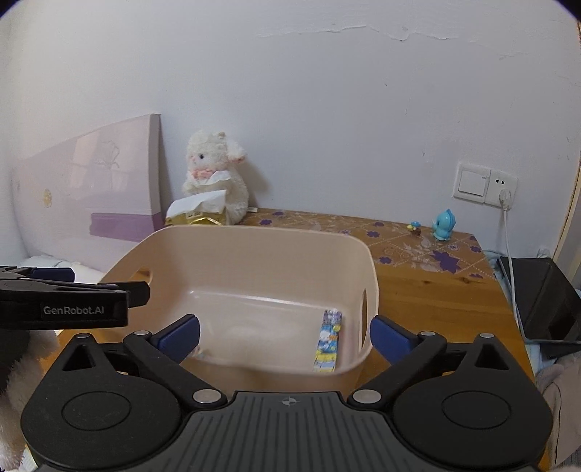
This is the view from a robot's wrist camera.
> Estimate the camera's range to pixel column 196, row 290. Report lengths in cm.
Pixel column 196, row 290 sits about 41.8 cm away.
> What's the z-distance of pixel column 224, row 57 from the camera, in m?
It's roughly 0.516 m from the lens.
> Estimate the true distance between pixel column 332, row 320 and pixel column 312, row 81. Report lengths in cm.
It's about 49.8 cm.
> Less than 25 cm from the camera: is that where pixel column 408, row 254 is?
No
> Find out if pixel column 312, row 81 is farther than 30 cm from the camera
Yes
